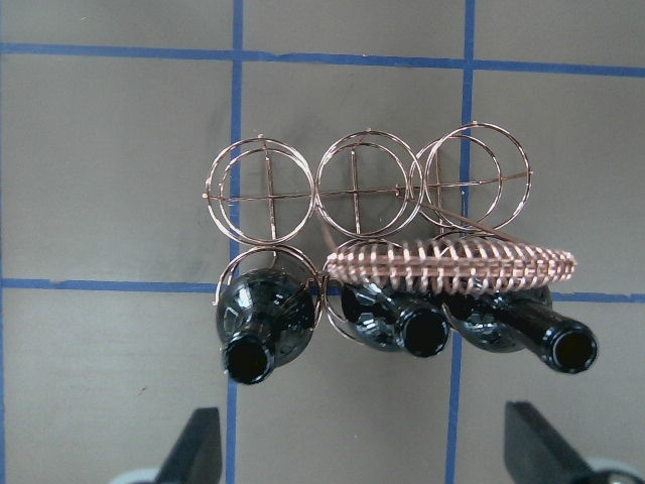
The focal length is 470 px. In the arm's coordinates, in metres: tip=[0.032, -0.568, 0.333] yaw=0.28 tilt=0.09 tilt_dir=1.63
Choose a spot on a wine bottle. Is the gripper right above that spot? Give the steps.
Wine bottle: pixel (390, 320)
Where the gripper would land: (331, 294)
Gap right in the picture ≈ 0.029 m
Gap up in the picture ≈ 0.011 m, after correcting for the viewing angle (in raw pixels, the point is below the landing spot)
Picture right, in the arm's axes = (cos(yaw), sin(yaw)) = (cos(0.28), sin(0.28)) = (0.961, 0.276)
Picture up, in the arm's axes = (-sin(yaw), cos(yaw)) = (-0.276, 0.961)
Move = gap right × picture right + gap up × picture up = 0.029 × (0.961, 0.276) + 0.011 × (-0.276, 0.961) = (0.025, 0.019) m
New position = tip + move = (0.032, -0.568) + (0.025, 0.019) = (0.057, -0.549) m
Distance to move = √(0.025² + 0.019²) = 0.031 m
Lined up (within 0.02 m)? 0.031 ≥ 0.02, so no
